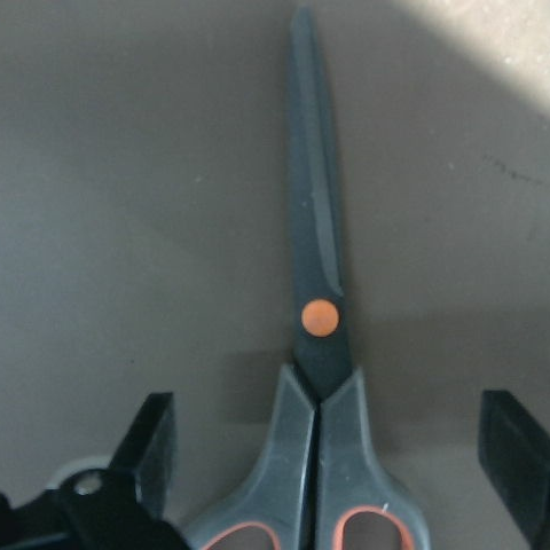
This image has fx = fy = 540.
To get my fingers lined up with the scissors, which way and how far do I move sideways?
left: 0.3cm
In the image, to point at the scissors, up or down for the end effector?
down
